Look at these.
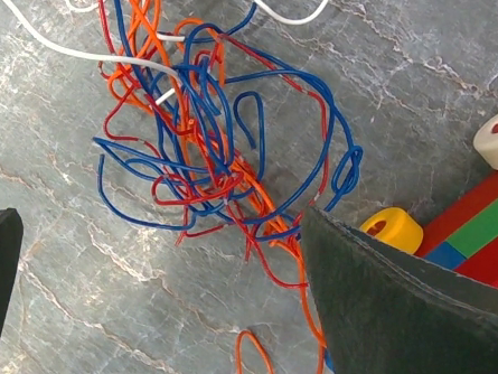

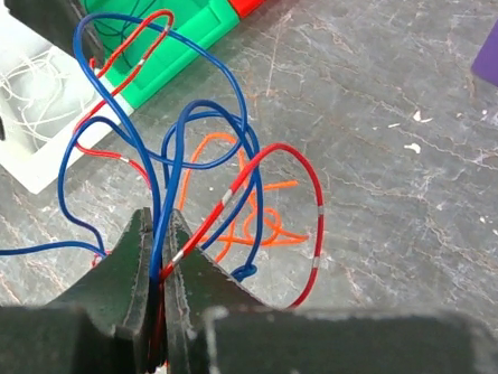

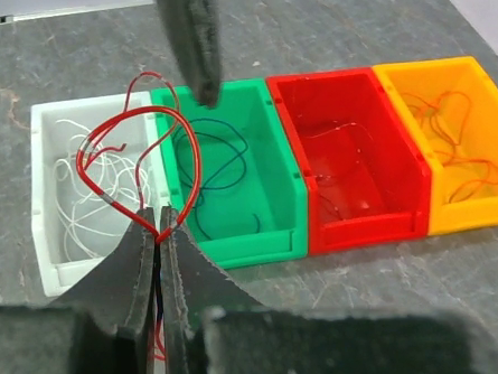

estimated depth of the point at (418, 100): 59 cm.
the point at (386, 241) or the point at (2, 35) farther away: The point at (2, 35).
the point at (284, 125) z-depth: 48 cm.
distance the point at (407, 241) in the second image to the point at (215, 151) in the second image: 16 cm.
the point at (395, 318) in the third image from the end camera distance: 10 cm.
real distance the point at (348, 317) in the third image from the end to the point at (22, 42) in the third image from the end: 18 cm.
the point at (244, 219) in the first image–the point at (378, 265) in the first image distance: 12 cm.
